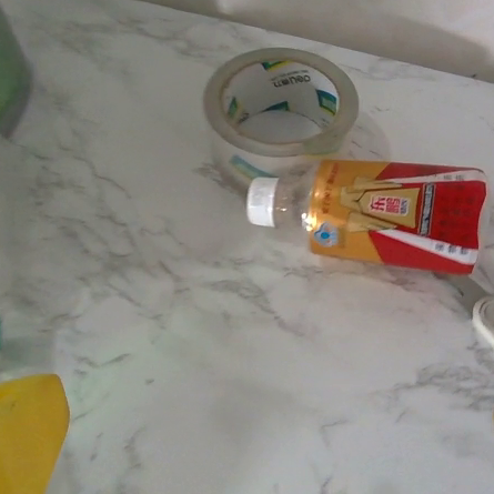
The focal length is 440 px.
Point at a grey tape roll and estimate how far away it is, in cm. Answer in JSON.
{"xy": [292, 80], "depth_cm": 31.9}
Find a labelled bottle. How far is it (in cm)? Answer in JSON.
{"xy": [410, 215], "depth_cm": 22.5}
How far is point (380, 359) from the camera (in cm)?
24.9
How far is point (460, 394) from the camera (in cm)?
24.0
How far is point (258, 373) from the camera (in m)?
0.244
